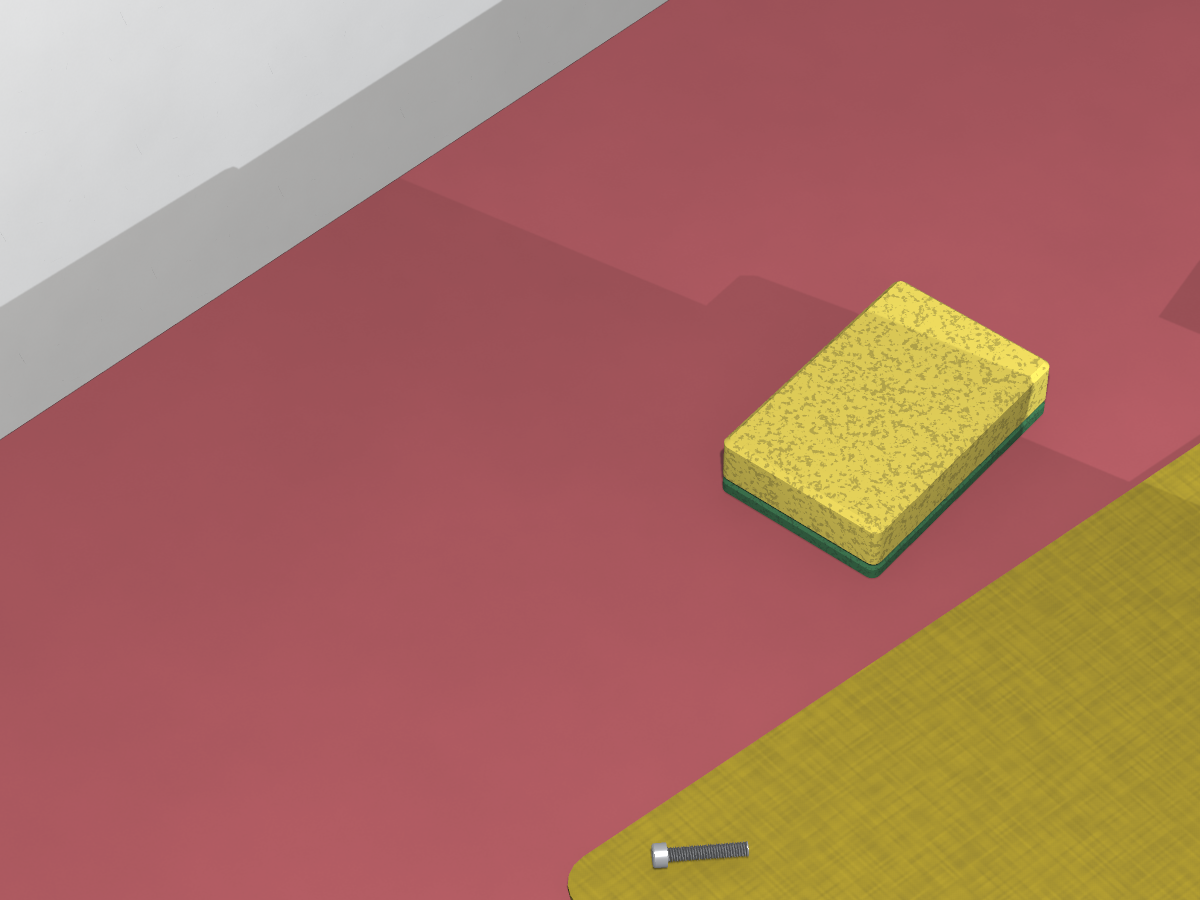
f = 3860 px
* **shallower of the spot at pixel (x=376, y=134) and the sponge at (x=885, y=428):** the sponge at (x=885, y=428)
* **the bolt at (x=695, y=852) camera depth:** 1.20 m
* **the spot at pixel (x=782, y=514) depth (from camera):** 1.30 m
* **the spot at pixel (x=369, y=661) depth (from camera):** 1.27 m
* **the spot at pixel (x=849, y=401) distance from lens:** 1.31 m
